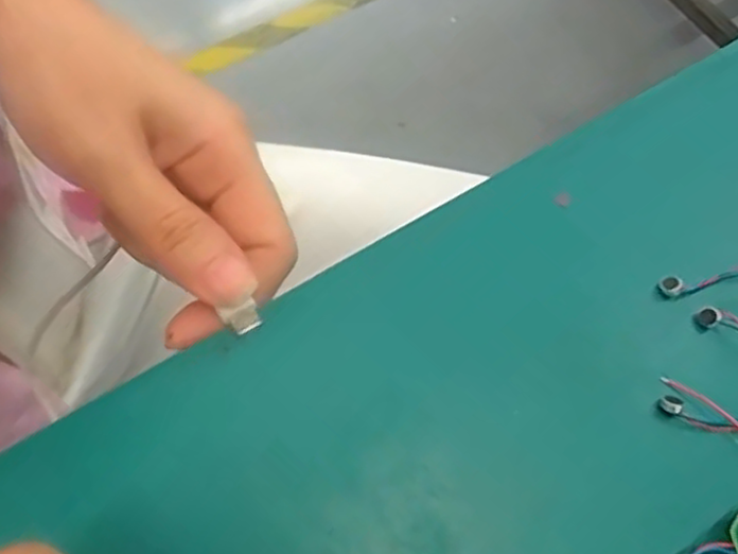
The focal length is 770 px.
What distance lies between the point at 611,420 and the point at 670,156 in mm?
91

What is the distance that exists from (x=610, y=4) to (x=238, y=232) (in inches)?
46.60

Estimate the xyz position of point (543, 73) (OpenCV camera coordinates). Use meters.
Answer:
(0.274, -0.322, 1.211)

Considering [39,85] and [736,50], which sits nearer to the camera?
[39,85]

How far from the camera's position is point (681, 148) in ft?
0.840

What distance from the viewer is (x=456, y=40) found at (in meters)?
1.241

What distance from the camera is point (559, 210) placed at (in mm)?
246

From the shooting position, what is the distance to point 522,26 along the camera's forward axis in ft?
4.115

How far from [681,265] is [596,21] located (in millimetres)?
1107

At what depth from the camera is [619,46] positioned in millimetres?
1208

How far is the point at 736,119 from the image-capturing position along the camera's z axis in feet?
0.868

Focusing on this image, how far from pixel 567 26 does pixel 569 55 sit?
61mm

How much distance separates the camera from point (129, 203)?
215 mm

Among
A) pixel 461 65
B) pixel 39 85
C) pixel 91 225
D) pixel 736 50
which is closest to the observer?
pixel 39 85

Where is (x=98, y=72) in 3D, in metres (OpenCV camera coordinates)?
(-0.077, -0.058, 0.212)

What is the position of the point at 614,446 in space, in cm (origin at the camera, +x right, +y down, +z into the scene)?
(6.9, 4.7, 22.2)

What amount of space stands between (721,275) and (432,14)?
3.564ft

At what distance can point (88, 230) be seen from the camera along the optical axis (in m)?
0.379

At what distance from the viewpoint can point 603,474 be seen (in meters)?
0.218

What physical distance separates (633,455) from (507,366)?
4.2cm

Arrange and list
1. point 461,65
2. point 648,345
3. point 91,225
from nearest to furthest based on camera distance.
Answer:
1. point 648,345
2. point 91,225
3. point 461,65

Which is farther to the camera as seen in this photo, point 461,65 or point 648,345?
point 461,65

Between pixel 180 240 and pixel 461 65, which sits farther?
pixel 461 65
